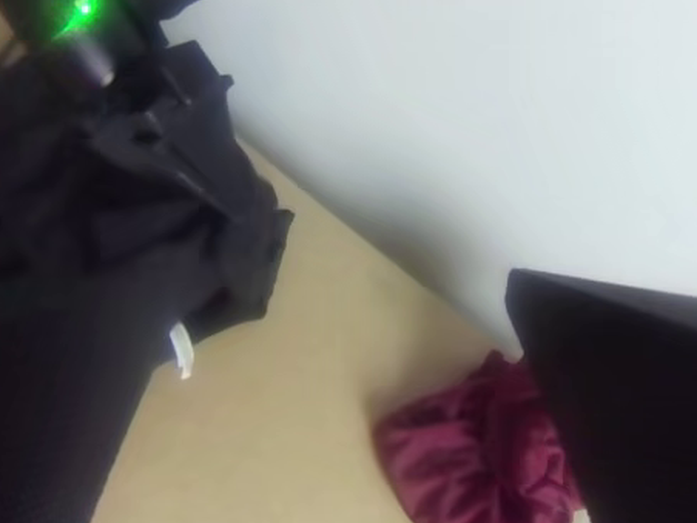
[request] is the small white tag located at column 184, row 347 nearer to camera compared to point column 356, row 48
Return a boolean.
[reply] True
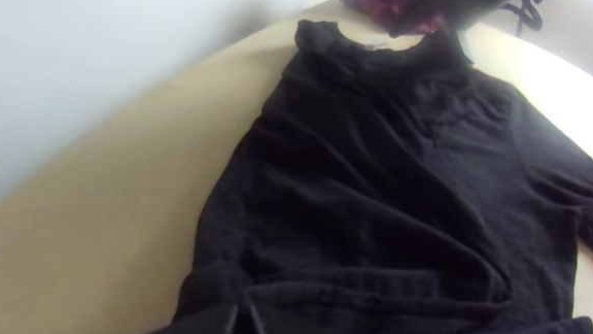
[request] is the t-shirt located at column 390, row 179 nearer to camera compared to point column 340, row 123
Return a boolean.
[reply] True
